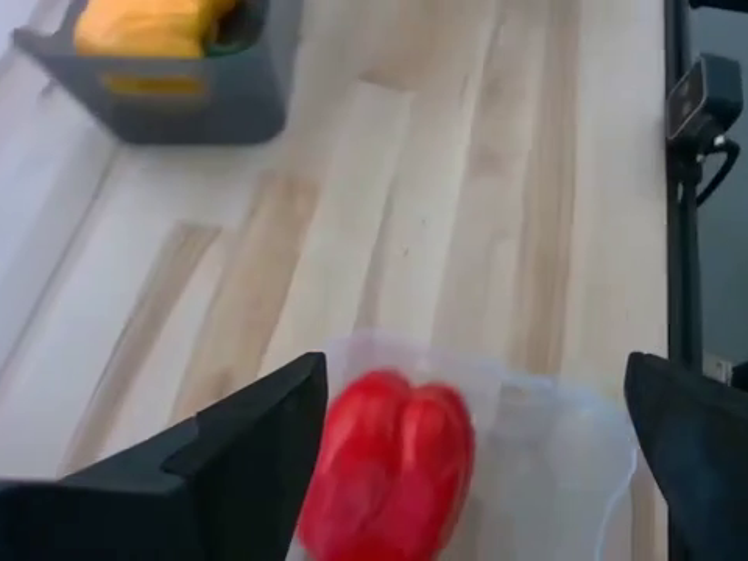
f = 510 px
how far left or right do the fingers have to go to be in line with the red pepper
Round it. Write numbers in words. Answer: Three centimetres left.
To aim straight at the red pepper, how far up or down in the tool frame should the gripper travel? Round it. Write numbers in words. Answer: Nine centimetres down.
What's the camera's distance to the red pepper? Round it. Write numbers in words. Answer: Twenty centimetres.
